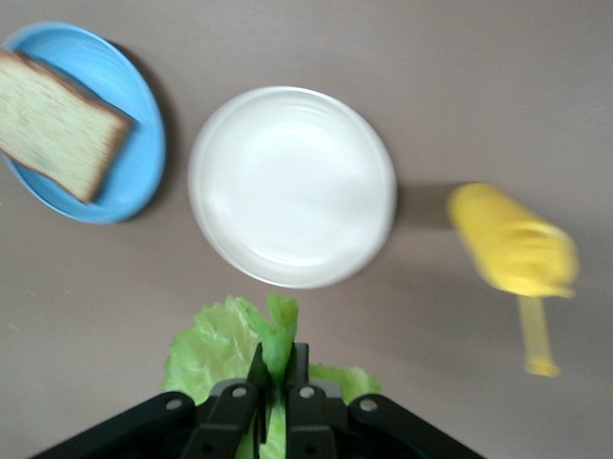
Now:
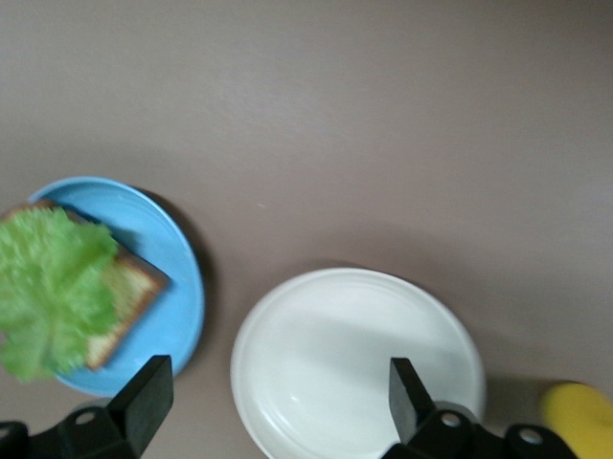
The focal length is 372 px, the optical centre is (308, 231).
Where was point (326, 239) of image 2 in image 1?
[261, 71]
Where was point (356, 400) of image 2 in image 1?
[296, 212]
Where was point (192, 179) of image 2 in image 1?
[143, 25]
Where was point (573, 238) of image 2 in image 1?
[471, 49]
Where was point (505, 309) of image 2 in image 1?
[415, 122]
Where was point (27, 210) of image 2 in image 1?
[2, 58]
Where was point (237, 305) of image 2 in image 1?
[194, 140]
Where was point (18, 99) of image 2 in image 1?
out of view
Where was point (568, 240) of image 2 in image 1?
[467, 52]
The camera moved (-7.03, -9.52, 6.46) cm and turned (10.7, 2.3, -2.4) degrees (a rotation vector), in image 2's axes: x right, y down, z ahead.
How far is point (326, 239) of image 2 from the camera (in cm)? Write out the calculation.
Match in image 1: (261, 71)
Lens distortion: small
Without the rotation = (261, 71) rotated by (-10.7, -2.3, 2.4) degrees = (254, 145)
Shift in y = 145 − 239 = -94 px
Pixels from centre = 145 − 231 = -86 px
Depth = (focal length × move down − pixels from centre × move ahead) / shift = (372 × (-9.52) − (-86) × 6.46) / (-94) = (-3541.44 − (-555.56)) / (-94) = -2985.88 / (-94) = 31.8 cm
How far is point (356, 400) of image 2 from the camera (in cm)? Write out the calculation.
Match in image 1: (296, 212)
Lens distortion: small
Without the rotation = (296, 212) rotated by (-10.7, -2.3, 2.4) degrees = (280, 281)
Shift in y = 281 − 400 = -119 px
Pixels from centre = 281 − 231 = 50 px
Depth = (focal length × move down − pixels from centre × move ahead) / shift = (372 × (-9.52) − 50 × 6.46) / (-119) = (-3541.44 − 323) / (-119) = -3864.44 / (-119) = 32.5 cm
